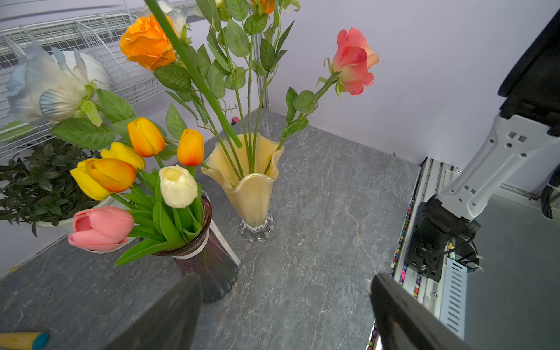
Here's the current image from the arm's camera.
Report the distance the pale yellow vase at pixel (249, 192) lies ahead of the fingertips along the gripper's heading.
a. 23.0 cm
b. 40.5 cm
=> a. 23.0 cm
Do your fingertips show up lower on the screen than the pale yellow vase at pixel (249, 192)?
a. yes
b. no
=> a. yes
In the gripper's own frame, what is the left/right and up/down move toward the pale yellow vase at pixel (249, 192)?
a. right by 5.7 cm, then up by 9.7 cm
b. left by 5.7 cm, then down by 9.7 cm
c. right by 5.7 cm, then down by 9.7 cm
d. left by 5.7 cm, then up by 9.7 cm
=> b. left by 5.7 cm, then down by 9.7 cm
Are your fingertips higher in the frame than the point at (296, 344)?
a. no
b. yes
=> b. yes
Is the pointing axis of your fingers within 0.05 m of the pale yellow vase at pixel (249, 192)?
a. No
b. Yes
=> a. No
